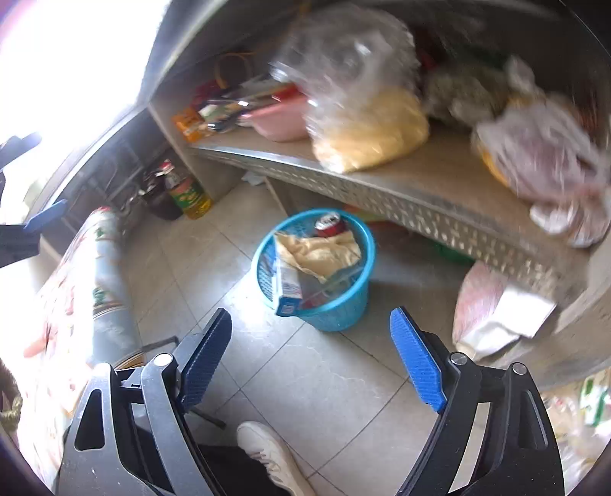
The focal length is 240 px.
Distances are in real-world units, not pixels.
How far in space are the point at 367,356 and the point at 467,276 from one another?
0.948 feet

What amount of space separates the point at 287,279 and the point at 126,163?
1.46 meters

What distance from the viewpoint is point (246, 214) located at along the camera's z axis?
3.259 ft

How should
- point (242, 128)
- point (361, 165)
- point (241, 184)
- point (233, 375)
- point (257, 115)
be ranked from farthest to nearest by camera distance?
1. point (241, 184)
2. point (242, 128)
3. point (233, 375)
4. point (257, 115)
5. point (361, 165)

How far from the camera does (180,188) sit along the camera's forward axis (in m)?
1.00

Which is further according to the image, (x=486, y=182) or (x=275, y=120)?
(x=275, y=120)

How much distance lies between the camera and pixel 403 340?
95 mm

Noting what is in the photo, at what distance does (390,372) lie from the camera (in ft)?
1.50

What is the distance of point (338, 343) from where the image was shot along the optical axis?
0.54 meters

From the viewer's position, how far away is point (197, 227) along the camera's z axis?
1075 millimetres

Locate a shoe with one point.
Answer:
(267,454)

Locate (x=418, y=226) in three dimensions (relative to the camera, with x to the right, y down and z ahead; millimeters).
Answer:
(139, -33, 285)

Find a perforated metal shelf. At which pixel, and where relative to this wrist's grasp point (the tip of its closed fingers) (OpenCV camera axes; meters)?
(382, 191), offset (0.090, -0.115, 0.162)

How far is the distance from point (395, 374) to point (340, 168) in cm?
44.3

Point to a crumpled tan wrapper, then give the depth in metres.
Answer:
(316, 253), 0.434 metres

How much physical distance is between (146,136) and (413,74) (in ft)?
5.02

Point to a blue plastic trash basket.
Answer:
(336, 317)

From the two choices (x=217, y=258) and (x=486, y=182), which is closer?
(x=486, y=182)

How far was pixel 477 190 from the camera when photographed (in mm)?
233

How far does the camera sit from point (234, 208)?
1061 mm

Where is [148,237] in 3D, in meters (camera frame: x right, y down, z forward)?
(-1.047, -0.089, 1.235)

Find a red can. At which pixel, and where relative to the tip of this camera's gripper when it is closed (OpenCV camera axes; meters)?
[329,226], offset (0.034, -0.085, 0.342)
